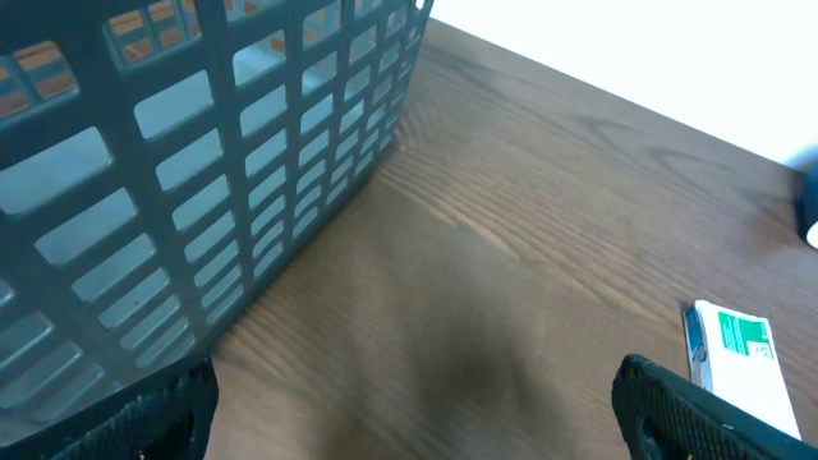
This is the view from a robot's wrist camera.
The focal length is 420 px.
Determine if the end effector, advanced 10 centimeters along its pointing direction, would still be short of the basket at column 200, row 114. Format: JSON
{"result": false}

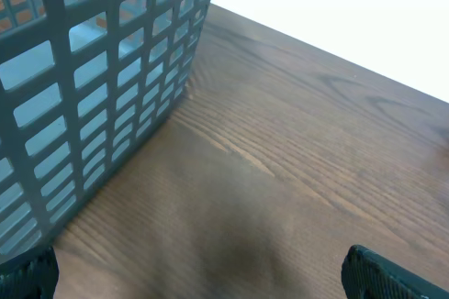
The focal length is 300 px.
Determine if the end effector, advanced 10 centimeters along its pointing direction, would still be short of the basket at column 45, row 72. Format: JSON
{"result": false}

